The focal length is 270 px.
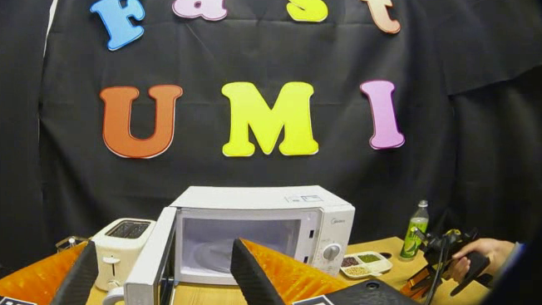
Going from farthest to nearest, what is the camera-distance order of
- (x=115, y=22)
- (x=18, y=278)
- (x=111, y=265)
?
(x=115, y=22)
(x=111, y=265)
(x=18, y=278)

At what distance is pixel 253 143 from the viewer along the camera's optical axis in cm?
92.2

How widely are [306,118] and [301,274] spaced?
863 millimetres

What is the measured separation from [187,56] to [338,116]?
61.0 cm

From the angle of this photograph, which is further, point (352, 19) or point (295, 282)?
point (352, 19)

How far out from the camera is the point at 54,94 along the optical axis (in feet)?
2.34

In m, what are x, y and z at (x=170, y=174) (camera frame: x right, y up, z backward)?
(-0.339, -0.092, -0.864)

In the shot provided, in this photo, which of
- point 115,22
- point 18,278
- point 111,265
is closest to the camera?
point 18,278

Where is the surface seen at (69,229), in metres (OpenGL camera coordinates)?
(-0.735, -0.372, -0.770)

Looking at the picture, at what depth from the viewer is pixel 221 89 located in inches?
35.70

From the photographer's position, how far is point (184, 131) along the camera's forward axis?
87.6 centimetres

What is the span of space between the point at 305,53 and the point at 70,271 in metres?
1.03

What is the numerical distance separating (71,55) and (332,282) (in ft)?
3.65

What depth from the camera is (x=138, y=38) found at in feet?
2.74

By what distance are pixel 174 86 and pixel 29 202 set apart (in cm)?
74.3

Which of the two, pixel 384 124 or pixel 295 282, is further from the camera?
pixel 384 124

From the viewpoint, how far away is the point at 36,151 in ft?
2.23

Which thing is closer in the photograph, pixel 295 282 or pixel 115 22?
pixel 295 282

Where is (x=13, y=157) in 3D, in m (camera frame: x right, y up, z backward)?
(-0.845, -0.043, -0.583)

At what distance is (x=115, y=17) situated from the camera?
80.0 cm

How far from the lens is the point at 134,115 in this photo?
0.83 metres

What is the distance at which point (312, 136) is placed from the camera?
94.9 centimetres

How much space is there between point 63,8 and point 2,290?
1.25 meters
